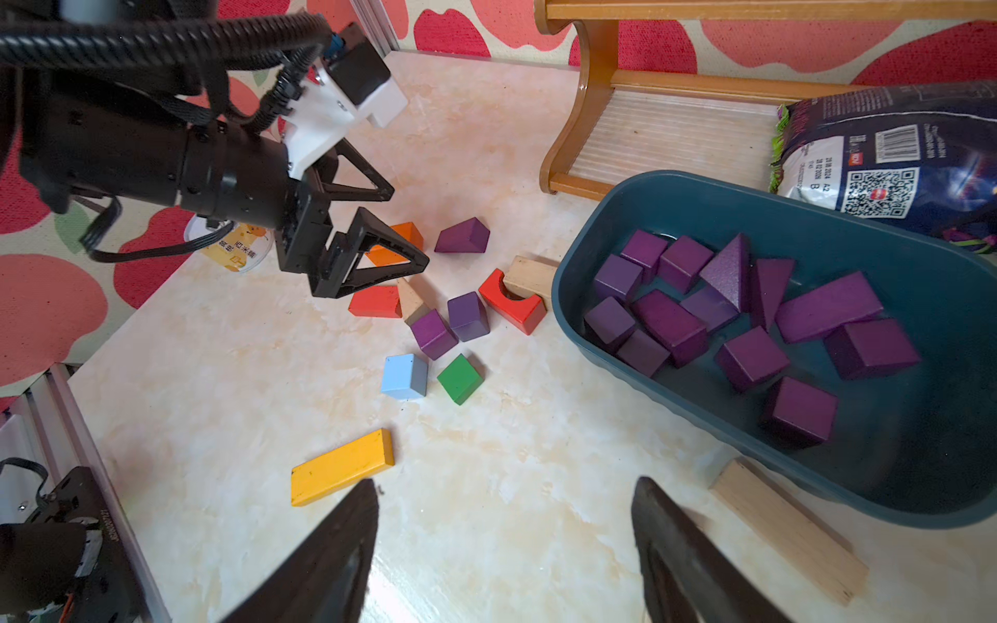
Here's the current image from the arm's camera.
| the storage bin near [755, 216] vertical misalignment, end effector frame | Up by 2.1 centimetres. |
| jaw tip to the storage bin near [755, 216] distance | 28.2 centimetres. |
